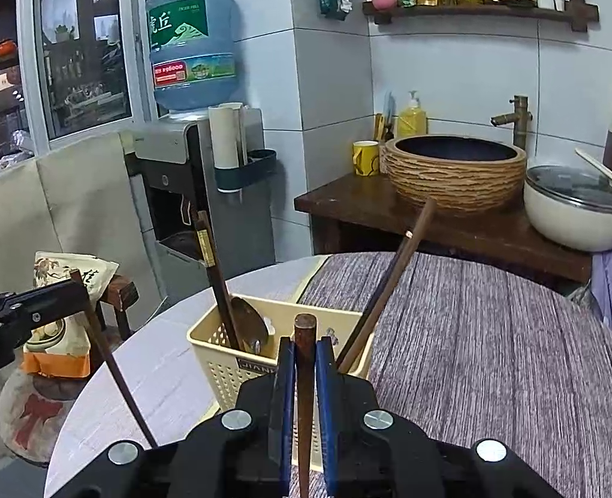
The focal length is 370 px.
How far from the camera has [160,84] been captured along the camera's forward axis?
3.081 feet

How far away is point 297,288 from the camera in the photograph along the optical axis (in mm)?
606

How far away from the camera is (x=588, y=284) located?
0.58 meters

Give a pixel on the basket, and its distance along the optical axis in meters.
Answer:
(231, 363), 0.272 meters

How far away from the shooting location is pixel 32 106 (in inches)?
32.14

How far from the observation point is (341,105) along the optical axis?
3.674ft

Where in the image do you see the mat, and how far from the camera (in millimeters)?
(512, 345), 437 millimeters

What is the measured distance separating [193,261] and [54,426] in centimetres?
70.1

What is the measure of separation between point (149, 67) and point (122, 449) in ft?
4.37

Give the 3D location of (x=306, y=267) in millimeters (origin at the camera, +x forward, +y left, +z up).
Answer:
(664, -1, -34)

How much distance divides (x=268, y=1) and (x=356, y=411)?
3.622 feet

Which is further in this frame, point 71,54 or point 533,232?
point 71,54

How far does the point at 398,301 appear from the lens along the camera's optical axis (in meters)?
0.56

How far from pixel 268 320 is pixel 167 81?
88.2 cm

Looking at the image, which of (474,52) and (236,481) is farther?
(474,52)

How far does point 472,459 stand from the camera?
0.06 meters

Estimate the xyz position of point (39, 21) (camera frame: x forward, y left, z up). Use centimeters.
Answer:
(75.4, 82.6, 71.1)

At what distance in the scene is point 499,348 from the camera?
435 mm

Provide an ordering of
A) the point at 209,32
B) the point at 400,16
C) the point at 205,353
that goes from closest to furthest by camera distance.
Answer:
the point at 205,353 < the point at 209,32 < the point at 400,16
